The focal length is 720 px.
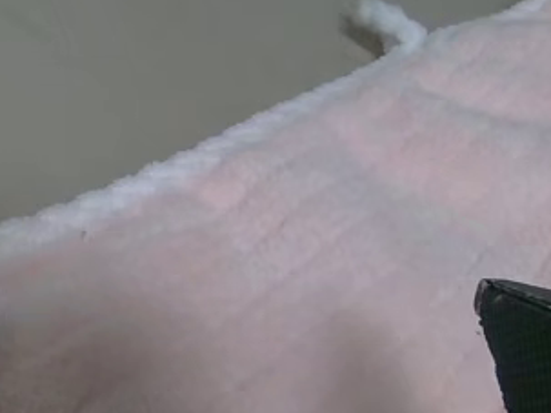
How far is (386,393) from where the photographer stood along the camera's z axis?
152 mm

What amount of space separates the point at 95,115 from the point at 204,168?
42 millimetres

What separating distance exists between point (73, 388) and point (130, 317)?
0.069 ft

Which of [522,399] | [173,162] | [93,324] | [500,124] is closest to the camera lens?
[522,399]

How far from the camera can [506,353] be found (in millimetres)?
102

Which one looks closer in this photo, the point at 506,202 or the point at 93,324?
the point at 93,324

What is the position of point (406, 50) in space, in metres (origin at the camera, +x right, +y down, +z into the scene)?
(0.046, -0.056, 0.270)

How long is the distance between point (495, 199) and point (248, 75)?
8.8 centimetres

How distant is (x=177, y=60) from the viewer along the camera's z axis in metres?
0.239

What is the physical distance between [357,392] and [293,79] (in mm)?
128

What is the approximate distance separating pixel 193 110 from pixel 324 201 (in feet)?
0.185

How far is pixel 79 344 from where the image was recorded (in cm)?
13.9

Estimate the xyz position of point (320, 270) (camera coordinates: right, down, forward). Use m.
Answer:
(0.010, 0.015, 0.170)

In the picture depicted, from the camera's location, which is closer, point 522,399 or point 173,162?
point 522,399

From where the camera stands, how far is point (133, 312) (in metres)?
0.149

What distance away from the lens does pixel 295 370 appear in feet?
0.490

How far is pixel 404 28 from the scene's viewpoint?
0.919 feet

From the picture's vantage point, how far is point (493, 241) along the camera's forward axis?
19.9 centimetres

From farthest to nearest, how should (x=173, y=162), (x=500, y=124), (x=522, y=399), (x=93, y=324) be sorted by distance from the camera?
(x=500, y=124) → (x=173, y=162) → (x=93, y=324) → (x=522, y=399)

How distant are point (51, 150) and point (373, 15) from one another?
14.7 cm

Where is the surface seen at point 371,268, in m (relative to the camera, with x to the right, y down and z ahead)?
(0.022, 0.015, 0.175)

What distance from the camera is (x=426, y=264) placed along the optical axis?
0.183 metres

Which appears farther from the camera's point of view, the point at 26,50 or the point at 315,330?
the point at 26,50
